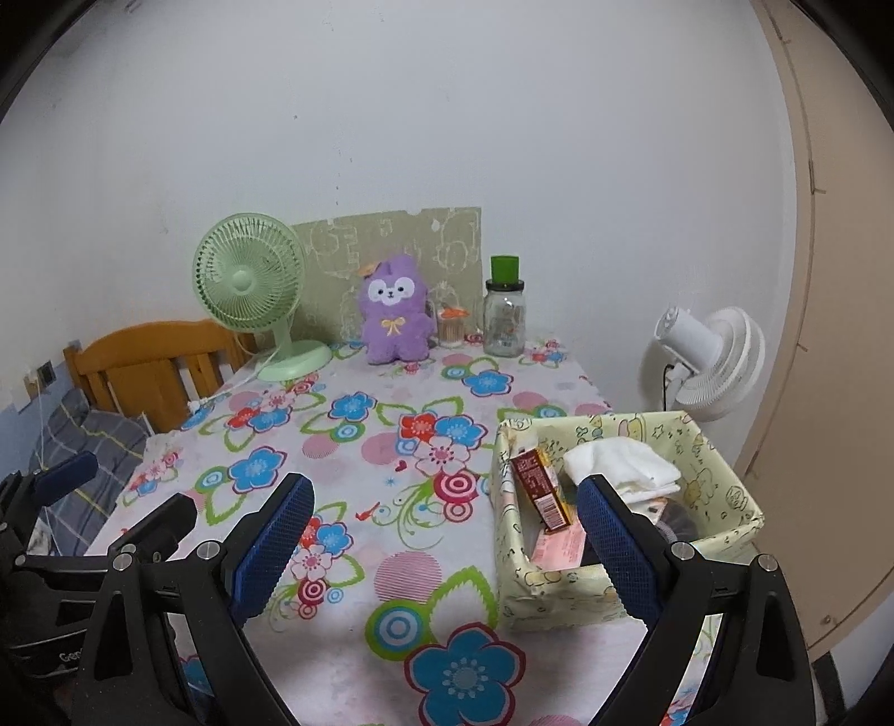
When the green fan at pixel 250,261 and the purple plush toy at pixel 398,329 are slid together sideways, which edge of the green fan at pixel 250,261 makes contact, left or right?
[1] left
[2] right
2
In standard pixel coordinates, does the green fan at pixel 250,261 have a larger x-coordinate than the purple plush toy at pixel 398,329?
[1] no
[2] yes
1
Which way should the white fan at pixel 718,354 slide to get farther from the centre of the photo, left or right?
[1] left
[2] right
2
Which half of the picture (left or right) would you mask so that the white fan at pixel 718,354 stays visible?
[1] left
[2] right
1
